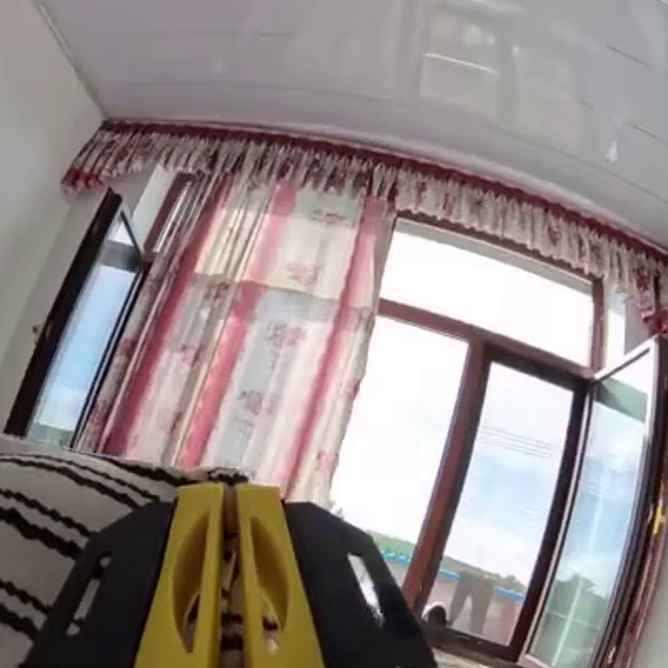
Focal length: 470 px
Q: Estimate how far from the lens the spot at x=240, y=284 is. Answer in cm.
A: 215.2 cm
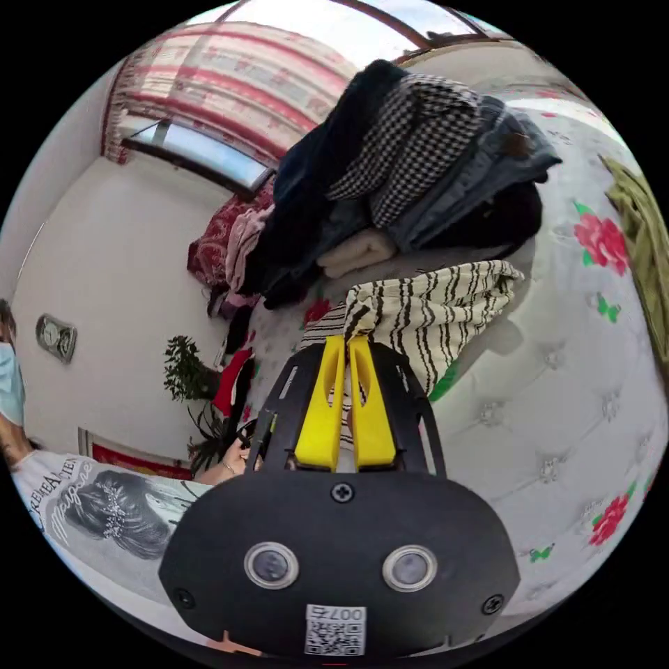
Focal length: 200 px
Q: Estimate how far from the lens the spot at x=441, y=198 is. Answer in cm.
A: 20.6 cm
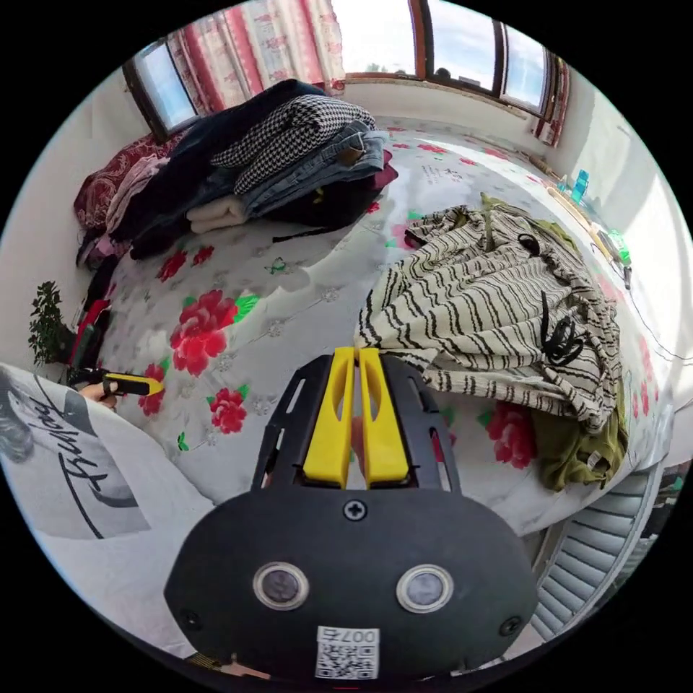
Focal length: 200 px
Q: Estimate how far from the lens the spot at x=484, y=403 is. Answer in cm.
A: 25.6 cm
